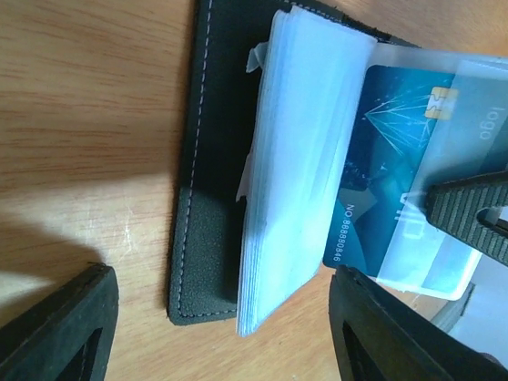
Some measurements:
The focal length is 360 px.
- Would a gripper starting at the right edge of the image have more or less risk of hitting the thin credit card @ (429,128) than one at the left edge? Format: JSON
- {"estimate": "more"}
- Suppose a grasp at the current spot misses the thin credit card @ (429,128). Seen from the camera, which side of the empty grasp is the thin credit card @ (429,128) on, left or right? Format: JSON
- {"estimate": "right"}
